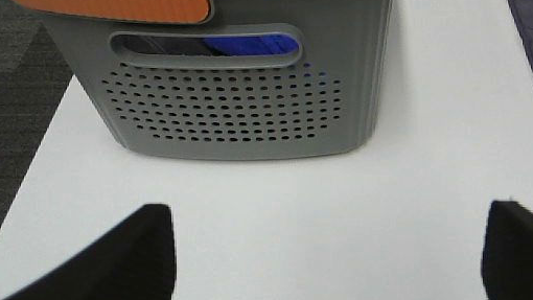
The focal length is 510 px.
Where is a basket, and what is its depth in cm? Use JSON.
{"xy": [303, 102], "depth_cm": 36.7}
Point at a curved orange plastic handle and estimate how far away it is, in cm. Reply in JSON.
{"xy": [136, 0], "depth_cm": 28.3}
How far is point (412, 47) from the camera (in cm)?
52.0
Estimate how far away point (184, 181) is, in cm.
41.7
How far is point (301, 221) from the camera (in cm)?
39.2
